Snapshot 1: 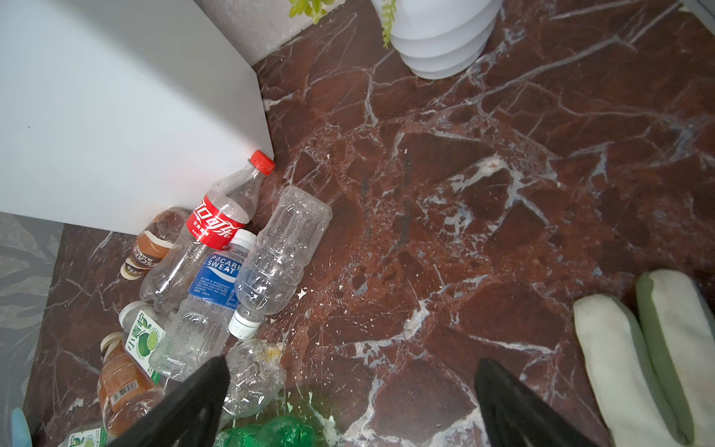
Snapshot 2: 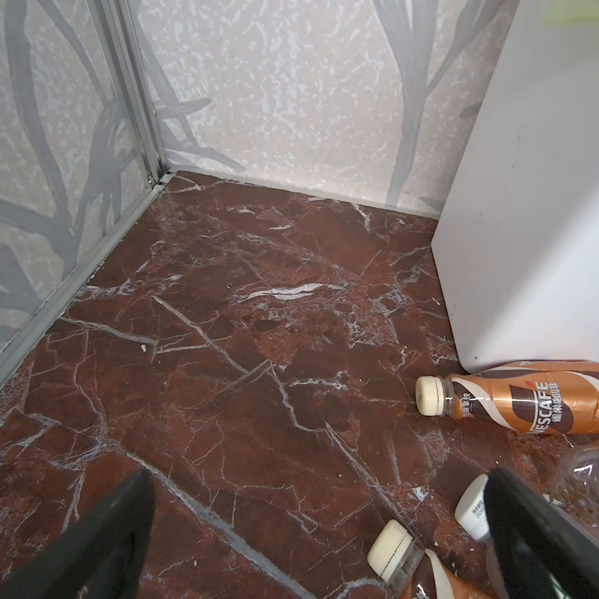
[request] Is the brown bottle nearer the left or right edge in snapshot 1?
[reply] left
